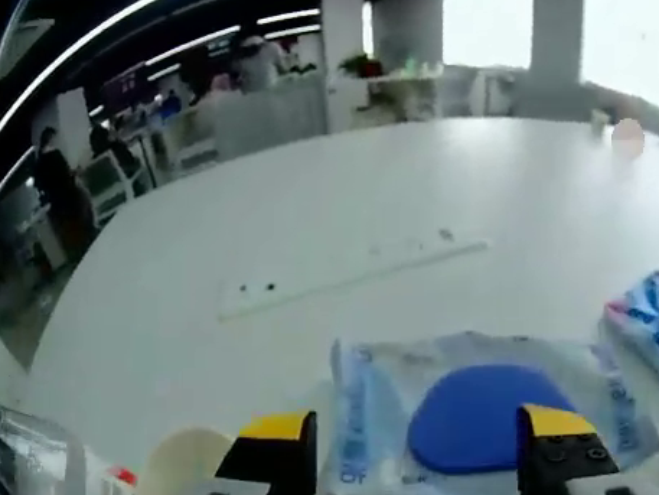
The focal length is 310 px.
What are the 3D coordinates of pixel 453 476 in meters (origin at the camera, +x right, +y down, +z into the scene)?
(0.062, 0.128, 0.126)

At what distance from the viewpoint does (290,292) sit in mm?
300

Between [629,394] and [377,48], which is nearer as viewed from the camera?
[629,394]

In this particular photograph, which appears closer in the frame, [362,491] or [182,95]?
[362,491]

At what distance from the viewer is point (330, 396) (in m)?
0.199

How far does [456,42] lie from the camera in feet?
9.729

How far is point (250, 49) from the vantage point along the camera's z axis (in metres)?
1.989

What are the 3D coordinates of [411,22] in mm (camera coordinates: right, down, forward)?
(967, -3508, 3676)

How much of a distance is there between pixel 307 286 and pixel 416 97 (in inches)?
115.36

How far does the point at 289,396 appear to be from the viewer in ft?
0.675

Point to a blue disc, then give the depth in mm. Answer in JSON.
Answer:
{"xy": [472, 417], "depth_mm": 147}

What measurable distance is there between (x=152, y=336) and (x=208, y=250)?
15.1 centimetres

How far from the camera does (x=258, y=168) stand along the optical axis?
67.2cm

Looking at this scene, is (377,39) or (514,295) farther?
(377,39)

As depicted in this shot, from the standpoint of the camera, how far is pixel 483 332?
0.211 metres

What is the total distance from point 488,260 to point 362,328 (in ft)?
0.485

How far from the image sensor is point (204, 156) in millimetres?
2126

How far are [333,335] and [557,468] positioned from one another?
0.208 m
